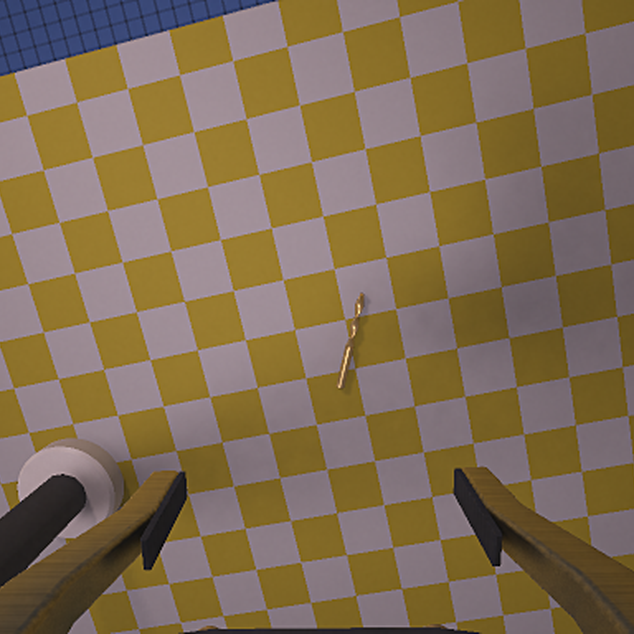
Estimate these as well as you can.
[INFO] the spot at pixel [203, 225] vertical misalignment, end effector frame: Up 0.087 meters
[INFO] shift to point the gripper at the spot at pixel [605, 522]: Right 0.258 meters; down 0.173 meters
[INFO] tool tip to the drill bit: 0.228 meters
[INFO] remaining stroke from the fingertips to the spot at pixel [605, 522]: 0.219 meters
[INFO] distance from fingertips to the spot at pixel [547, 440]: 0.315 meters
[INFO] the spot at pixel [203, 225] offset left or right of the jaws: Left 0.095 meters
